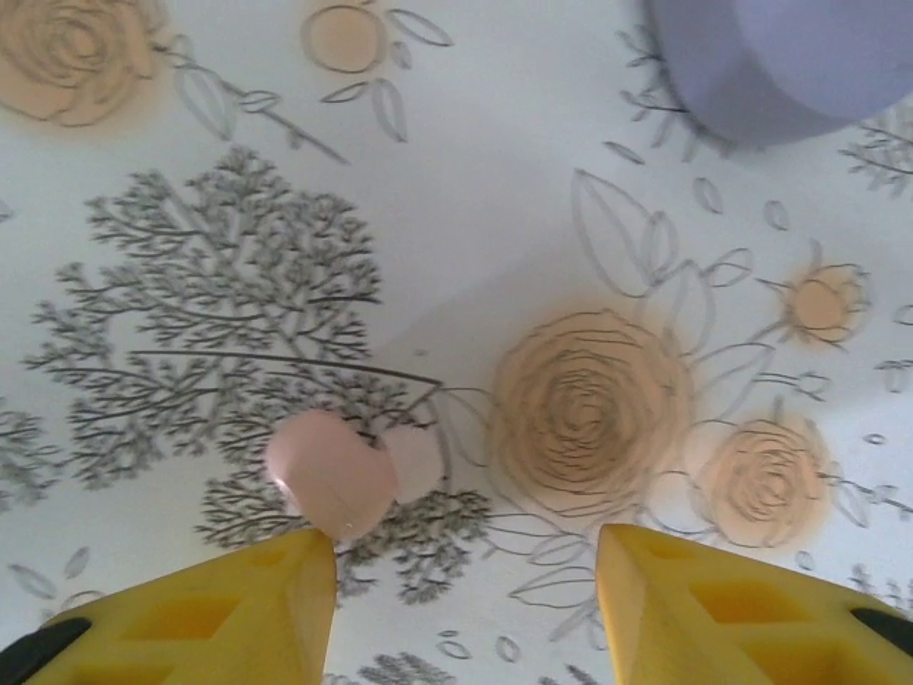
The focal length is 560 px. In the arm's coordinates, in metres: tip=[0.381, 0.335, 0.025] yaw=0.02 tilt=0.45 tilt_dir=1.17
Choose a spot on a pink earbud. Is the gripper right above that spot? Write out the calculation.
Pink earbud: pixel (335, 478)
Going straight down, the gripper lands at: (458, 537)
Error right in the image ≈ -0.022 m
Error up in the image ≈ 0.013 m
Image right, in the arm's axes = (cos(yaw), sin(yaw)) = (cos(0.02), sin(0.02)) = (1.000, 0.020)
Image up, in the arm's axes = (-sin(yaw), cos(yaw)) = (-0.020, 1.000)
Move = error right × image right + error up × image up = -0.022 × (1.000, 0.020) + 0.013 × (-0.020, 1.000) = (-0.022, 0.013) m
Goal = tip + move = (0.381, 0.335) + (-0.022, 0.013) = (0.359, 0.348) m
Distance to move = √((-0.022)² + 0.013²) = 0.026 m
Lined up (within 0.02 m)? 0.026 ≥ 0.02, so no
